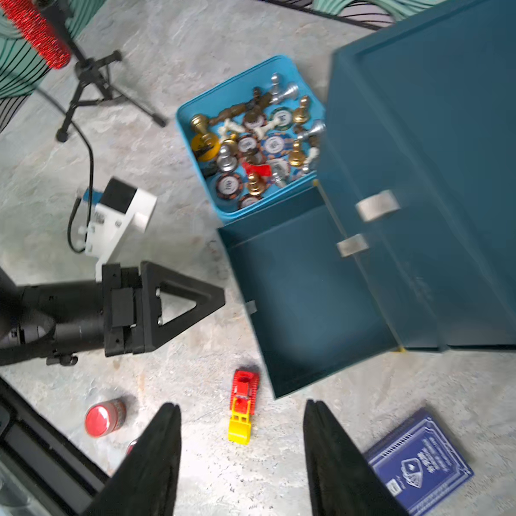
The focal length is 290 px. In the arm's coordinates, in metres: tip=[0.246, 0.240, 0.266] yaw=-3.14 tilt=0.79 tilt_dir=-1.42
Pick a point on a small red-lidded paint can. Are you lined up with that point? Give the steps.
Small red-lidded paint can: pixel (105, 414)
Spot straight below the gripper: (266, 377)
Offset right in the picture: about -0.184 m
Offset up in the picture: about -0.042 m
Picture right, in the arm's axes = (cos(yaw), sin(yaw)) = (cos(-3.14), sin(-3.14)) = (-1.000, -0.002)
Picture up, in the arm's axes = (-sin(yaw), cos(yaw)) = (0.002, -1.000)
Move = offset right * picture right + offset up * picture up = -0.184 * (-1.000, -0.002) + (-0.042) * (0.002, -1.000) = (0.184, 0.042) m
New position = tip + move = (0.246, 0.240) + (0.184, 0.042) = (0.430, 0.282) m
Length of the move = sqrt(0.184^2 + 0.042^2) = 0.189 m
Lined up (within 0.02 m)? 0.189 >= 0.02, so no
